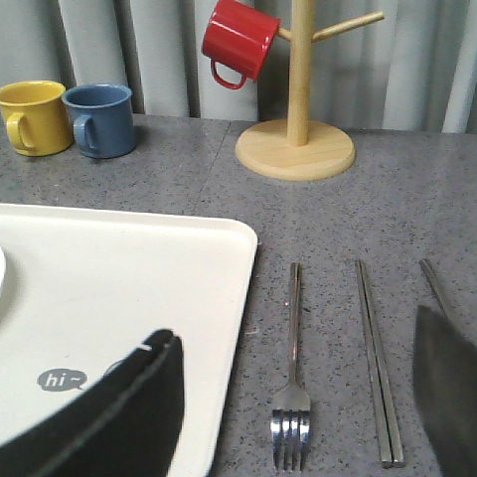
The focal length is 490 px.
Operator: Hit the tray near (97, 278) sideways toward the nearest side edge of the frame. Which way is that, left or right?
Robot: left
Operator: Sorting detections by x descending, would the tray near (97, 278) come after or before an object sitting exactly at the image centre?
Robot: after
